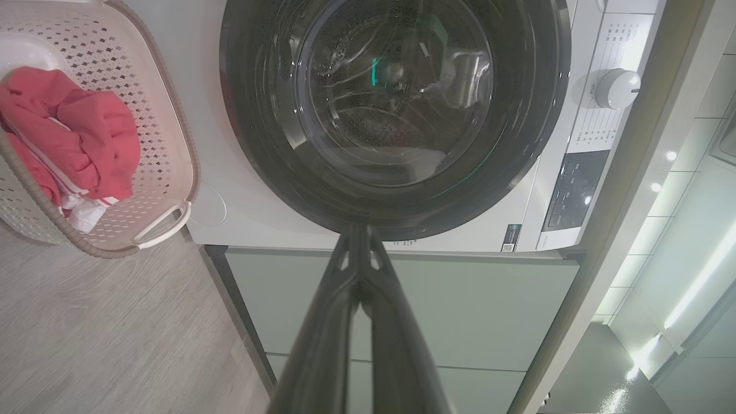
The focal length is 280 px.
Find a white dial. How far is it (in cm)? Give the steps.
Pixel: (617, 89)
Opposite edges: (598, 84), (638, 93)
Apparent size = √((638 - 598)² + (93 - 84)²) = 41 px
Physical size ≈ 6.0 cm
Depth = focal length × physical size / apparent size = 280 × 6.0 / 41 = 41.0 cm
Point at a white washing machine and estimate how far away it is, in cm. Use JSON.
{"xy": [458, 141], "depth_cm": 46.3}
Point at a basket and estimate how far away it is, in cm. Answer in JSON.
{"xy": [85, 39], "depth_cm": 37.1}
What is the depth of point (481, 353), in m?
0.78
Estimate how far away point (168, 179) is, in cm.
48.7
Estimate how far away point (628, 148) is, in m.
0.47
